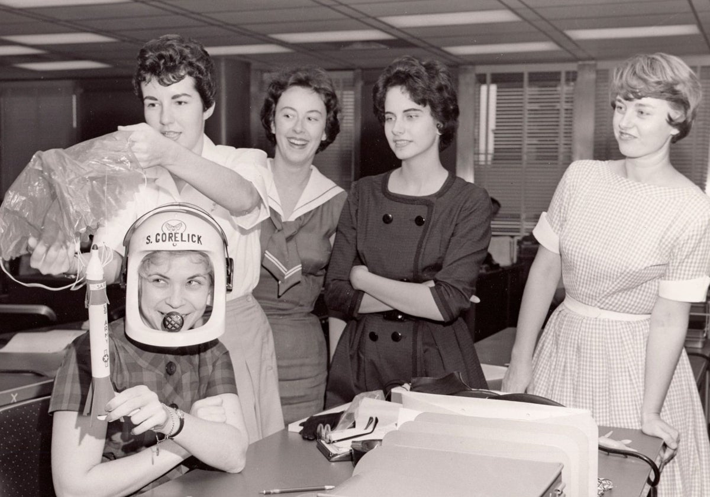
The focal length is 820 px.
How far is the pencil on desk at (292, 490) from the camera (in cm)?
142.9
